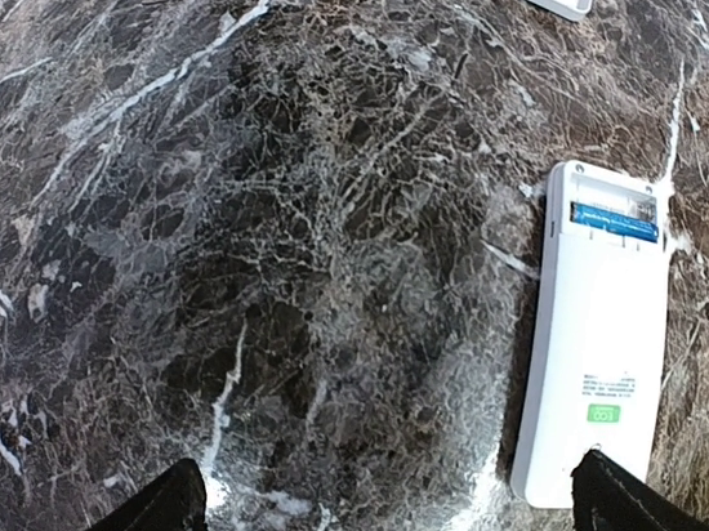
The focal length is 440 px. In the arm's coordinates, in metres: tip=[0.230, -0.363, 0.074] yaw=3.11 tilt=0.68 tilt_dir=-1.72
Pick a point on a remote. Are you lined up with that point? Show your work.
Remote: pixel (598, 353)
Going straight down, the gripper lands at: (375, 443)
Offset right in the image: about 0.081 m
Offset up in the image: about 0.030 m
Image right, in the arm's axes = (cos(yaw), sin(yaw)) = (cos(3.11), sin(3.11)) = (-1.000, 0.032)
Image up, in the arm's axes = (-sin(yaw), cos(yaw)) = (-0.032, -1.000)
Move = offset right * image right + offset up * image up = 0.081 * (-1.000, 0.032) + 0.030 * (-0.032, -1.000) = (-0.082, -0.027) m
New position = tip + move = (0.230, -0.363) + (-0.082, -0.027) = (0.148, -0.390) m
Length of the move = sqrt((-0.082)^2 + (-0.027)^2) = 0.086 m
Lined up (within 0.02 m)? 0.086 >= 0.02, so no
